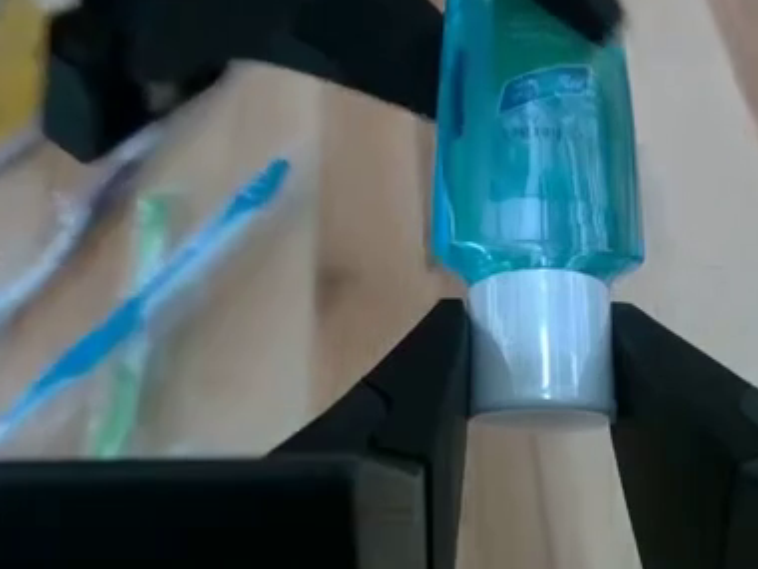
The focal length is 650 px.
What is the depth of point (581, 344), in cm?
9.0
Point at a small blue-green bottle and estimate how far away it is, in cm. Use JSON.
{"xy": [539, 222], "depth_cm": 9.7}
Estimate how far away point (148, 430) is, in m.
0.23
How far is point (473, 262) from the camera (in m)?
0.10
